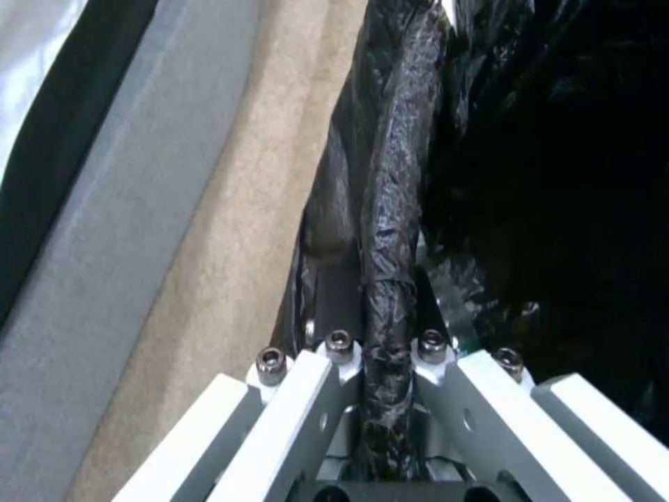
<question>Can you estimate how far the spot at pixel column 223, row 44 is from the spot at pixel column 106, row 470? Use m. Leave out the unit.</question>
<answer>0.492</answer>
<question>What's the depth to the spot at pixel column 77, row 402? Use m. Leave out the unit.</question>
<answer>0.412</answer>
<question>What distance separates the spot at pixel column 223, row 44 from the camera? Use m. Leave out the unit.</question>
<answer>0.549</answer>
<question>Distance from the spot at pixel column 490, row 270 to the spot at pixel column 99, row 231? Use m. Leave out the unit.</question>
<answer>0.407</answer>
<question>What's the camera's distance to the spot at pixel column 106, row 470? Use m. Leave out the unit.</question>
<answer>0.439</answer>
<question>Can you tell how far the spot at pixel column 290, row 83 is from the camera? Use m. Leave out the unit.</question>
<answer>0.634</answer>
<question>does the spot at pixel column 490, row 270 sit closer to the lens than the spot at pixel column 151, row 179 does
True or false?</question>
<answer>True</answer>
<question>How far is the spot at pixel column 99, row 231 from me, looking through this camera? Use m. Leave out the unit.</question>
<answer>0.387</answer>
